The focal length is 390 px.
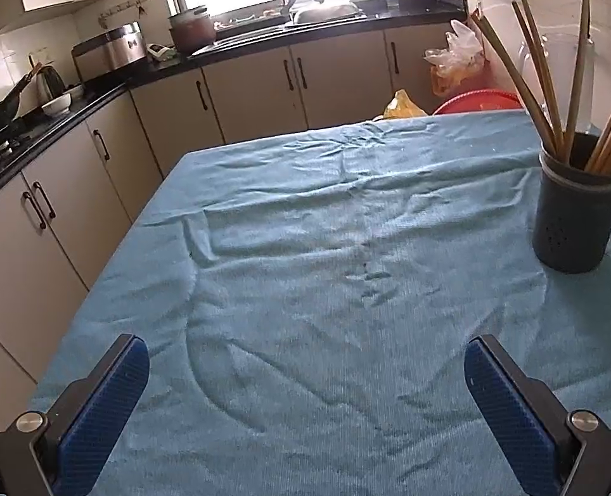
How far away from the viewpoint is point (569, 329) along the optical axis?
0.242 m

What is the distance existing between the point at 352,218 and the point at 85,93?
1.622 m

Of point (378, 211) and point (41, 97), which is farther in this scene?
point (41, 97)

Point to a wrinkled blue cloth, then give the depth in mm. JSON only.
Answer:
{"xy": [310, 249], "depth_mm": 384}

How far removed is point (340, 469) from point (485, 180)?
35.2 cm

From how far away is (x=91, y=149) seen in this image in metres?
1.230

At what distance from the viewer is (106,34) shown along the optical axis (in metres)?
1.295

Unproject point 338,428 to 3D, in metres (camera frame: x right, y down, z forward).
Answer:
(0.021, 0.117, 0.232)

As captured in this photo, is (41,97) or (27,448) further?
(41,97)

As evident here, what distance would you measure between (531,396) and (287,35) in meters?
1.519

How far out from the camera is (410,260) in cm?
34.3

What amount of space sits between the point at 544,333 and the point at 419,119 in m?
0.440

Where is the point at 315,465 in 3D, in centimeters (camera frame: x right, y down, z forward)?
(0.6, 13.4, 21.3)

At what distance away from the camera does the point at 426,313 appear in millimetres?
292

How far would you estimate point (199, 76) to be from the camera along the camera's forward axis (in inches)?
56.83

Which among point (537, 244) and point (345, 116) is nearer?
point (537, 244)

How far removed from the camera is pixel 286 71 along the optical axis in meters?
1.419

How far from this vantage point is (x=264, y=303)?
0.337 metres
